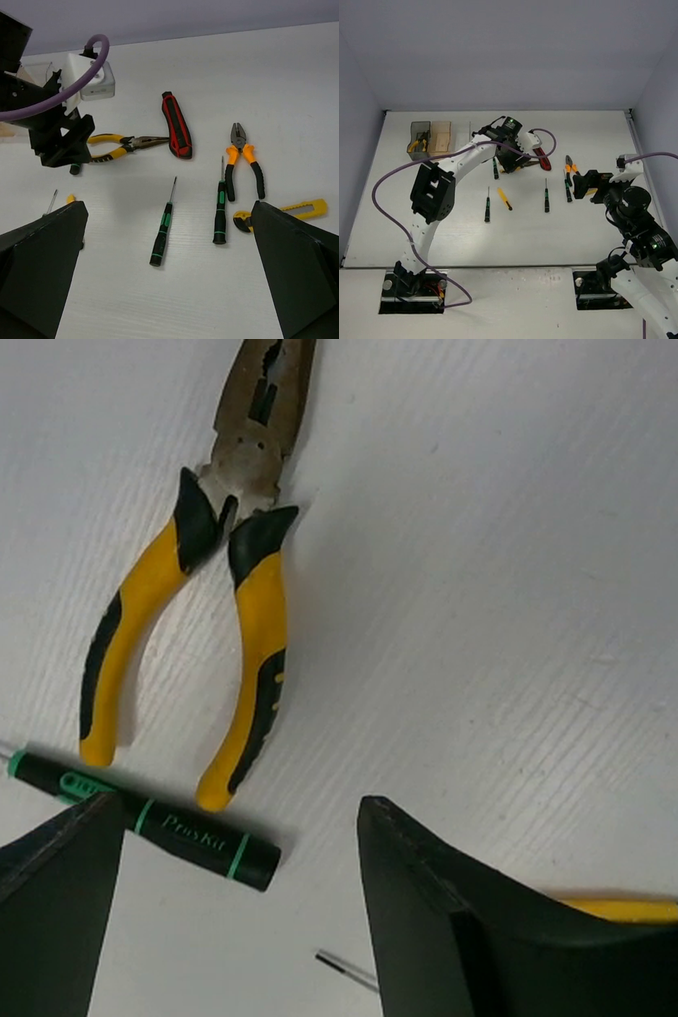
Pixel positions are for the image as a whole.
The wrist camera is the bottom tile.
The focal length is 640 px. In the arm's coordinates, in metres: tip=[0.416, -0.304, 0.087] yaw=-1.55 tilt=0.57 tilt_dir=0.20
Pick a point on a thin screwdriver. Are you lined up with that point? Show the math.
Thin screwdriver: at (144, 821)
Spot straight below the gripper: (261, 744)
Offset right in the image ≈ -0.040 m
Offset up in the image ≈ -0.030 m
Image right, in the arm's axes = (cos(yaw), sin(yaw)) = (cos(-1.55), sin(-1.55)) = (0.021, -1.000)
Image up, in the arm's axes = (-sin(yaw), cos(yaw)) = (1.000, 0.021)
Move = offset right * image right + offset up * image up = -0.040 * (0.021, -1.000) + (-0.030) * (1.000, 0.021) = (-0.031, 0.039) m
New position = tip + move = (0.416, -0.304) + (-0.031, 0.039) = (0.385, -0.265) m
Distance to move = sqrt((-0.031)^2 + 0.039^2) = 0.050 m
Lined up (within 0.02 m)? 0.050 >= 0.02, so no
